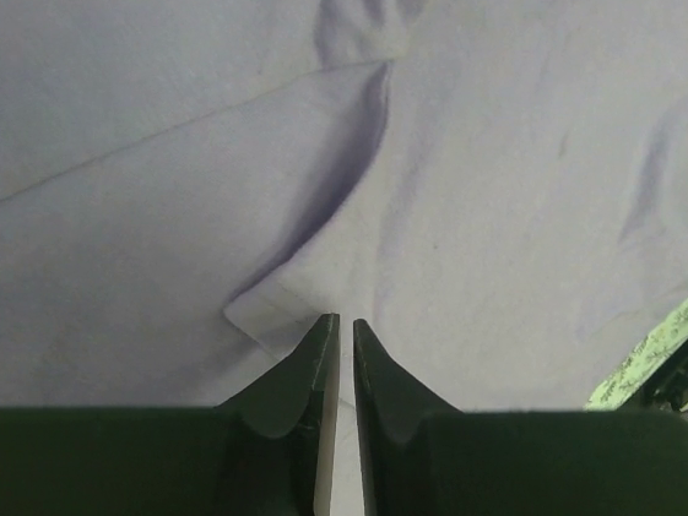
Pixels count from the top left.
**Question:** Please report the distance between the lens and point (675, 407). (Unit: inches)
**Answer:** 16.2 in from the camera.

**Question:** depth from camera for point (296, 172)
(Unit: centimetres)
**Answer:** Somewhere near 13.9 cm.

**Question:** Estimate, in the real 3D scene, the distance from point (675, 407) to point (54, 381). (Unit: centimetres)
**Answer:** Estimated: 47.4 cm.

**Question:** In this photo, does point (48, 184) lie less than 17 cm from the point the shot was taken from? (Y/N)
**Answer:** Y

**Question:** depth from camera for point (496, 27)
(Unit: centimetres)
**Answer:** 16.0 cm.

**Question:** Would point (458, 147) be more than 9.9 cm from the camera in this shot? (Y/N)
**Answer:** Y

